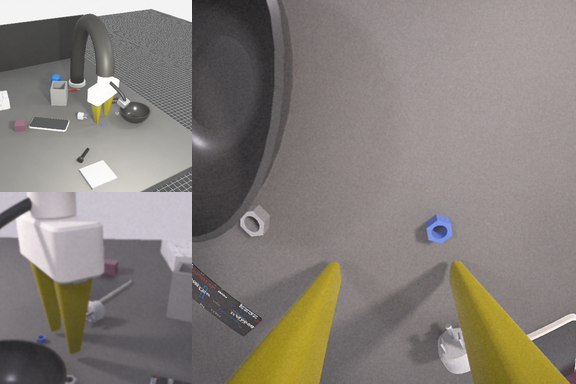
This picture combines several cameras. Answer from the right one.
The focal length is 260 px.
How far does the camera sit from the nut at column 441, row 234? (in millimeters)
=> about 137 mm
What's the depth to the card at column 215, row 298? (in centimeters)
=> about 18.3 cm
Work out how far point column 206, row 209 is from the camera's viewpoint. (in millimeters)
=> about 104 mm
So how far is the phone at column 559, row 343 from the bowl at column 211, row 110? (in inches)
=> about 12.8 in
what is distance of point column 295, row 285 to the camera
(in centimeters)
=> about 16.5 cm
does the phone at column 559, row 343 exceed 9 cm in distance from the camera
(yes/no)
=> yes
